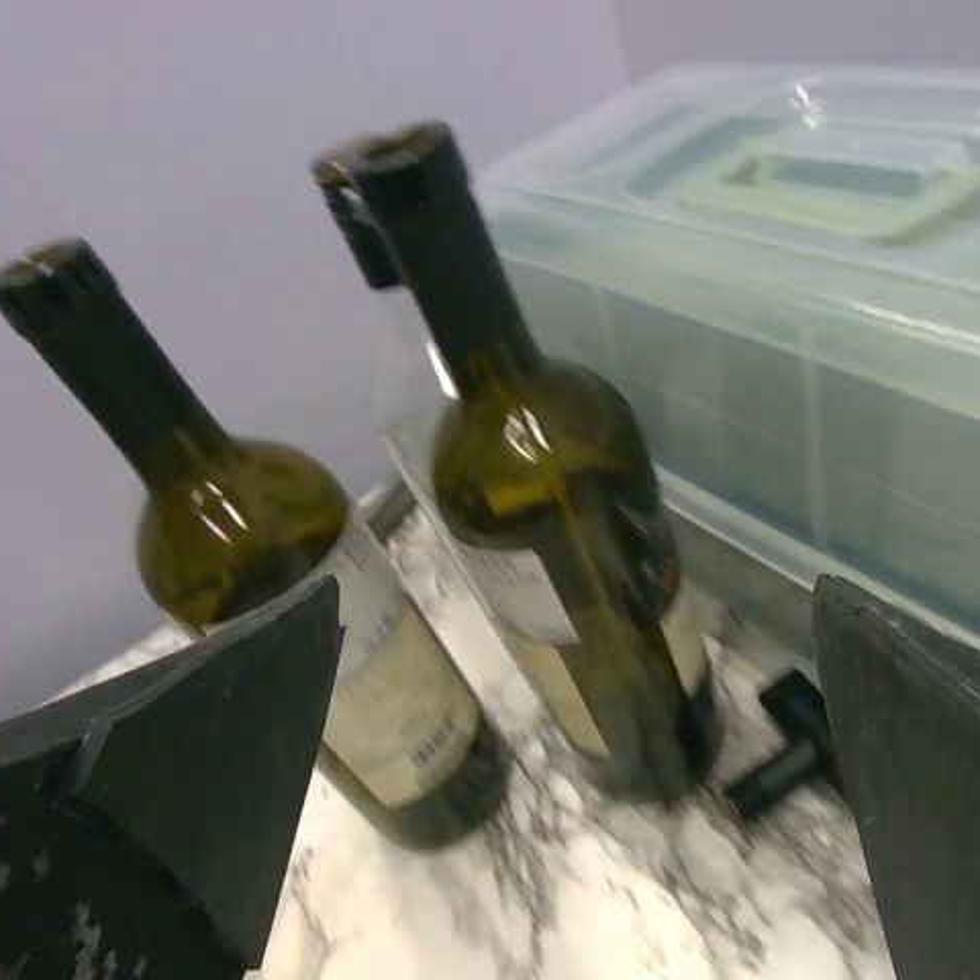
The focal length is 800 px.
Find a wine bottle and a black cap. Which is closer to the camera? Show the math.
Wine bottle: pixel (246, 521), depth ≈ 25.8 cm
Black cap: pixel (47, 286), depth ≈ 21.2 cm
Comparison: 21.2 < 25.8
Closer to the camera: black cap
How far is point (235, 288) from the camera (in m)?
0.531
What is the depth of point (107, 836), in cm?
8.1
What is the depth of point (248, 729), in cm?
11.2
